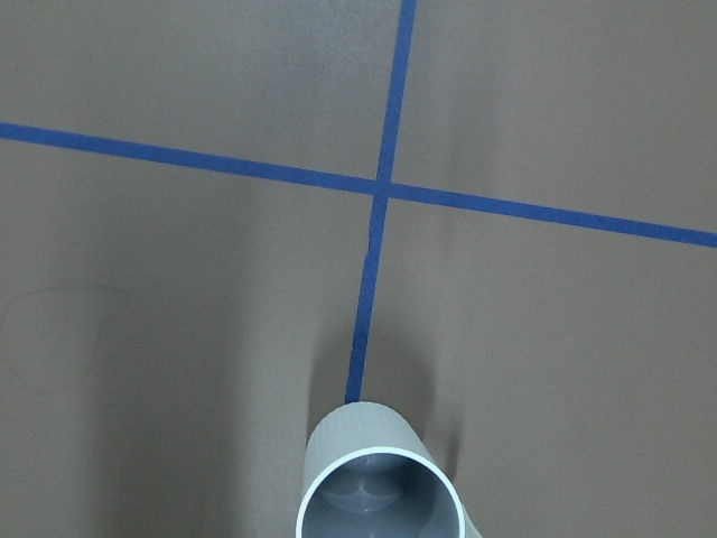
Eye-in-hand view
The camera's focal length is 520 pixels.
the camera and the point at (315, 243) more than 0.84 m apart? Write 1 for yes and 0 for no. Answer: 0
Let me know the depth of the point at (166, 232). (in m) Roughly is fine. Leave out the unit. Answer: 0.33
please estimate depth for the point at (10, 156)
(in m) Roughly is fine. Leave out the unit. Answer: 0.32
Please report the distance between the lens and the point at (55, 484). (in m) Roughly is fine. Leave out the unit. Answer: 0.33
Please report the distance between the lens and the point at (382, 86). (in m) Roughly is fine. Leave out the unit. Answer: 0.34
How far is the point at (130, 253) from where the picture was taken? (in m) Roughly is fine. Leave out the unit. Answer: 0.33
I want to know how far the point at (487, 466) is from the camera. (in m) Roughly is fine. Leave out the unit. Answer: 0.35
